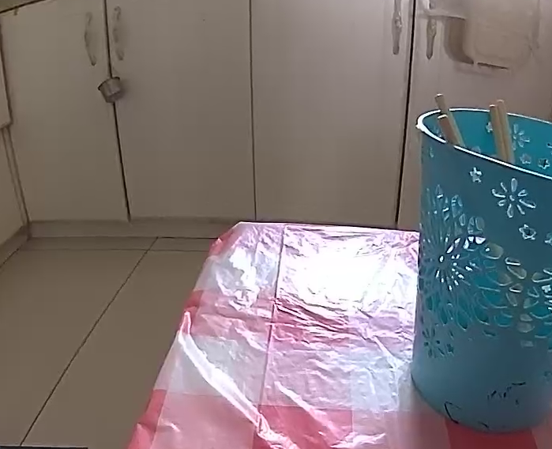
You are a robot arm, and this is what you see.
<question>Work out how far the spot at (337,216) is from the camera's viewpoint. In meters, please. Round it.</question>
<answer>About 1.29 m.</answer>
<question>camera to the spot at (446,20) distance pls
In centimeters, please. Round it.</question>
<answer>About 98 cm.</answer>
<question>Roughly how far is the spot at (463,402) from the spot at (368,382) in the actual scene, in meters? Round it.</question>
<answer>About 0.06 m.</answer>
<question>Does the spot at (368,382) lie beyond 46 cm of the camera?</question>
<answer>No.</answer>
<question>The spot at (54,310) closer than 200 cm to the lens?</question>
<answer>Yes.</answer>
